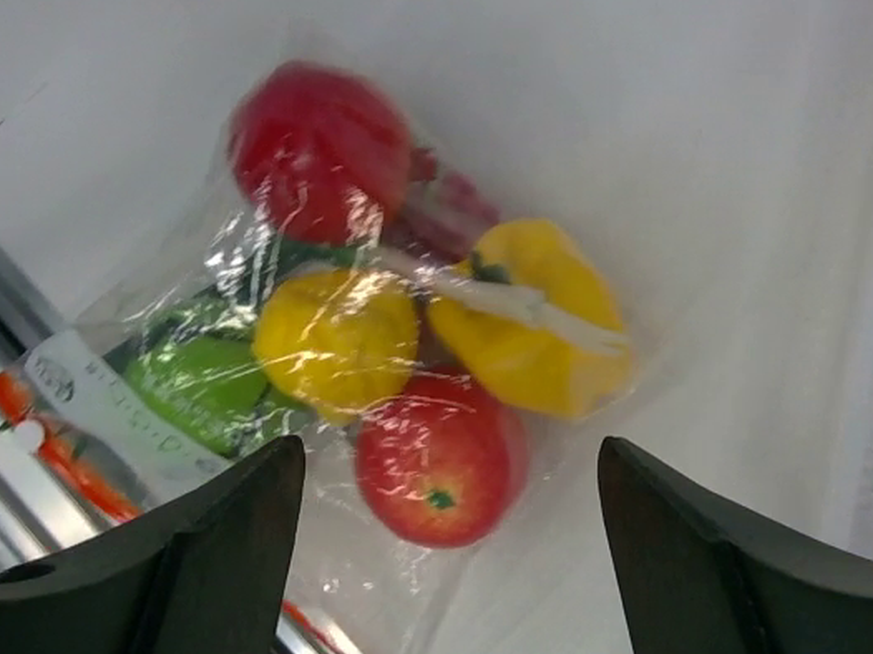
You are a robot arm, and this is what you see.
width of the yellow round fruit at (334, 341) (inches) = 2.6
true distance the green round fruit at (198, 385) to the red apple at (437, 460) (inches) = 4.1
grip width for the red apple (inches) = 2.7
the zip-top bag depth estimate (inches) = 13.2
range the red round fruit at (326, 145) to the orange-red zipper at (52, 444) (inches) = 8.0
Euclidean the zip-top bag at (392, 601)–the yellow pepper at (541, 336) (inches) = 6.8
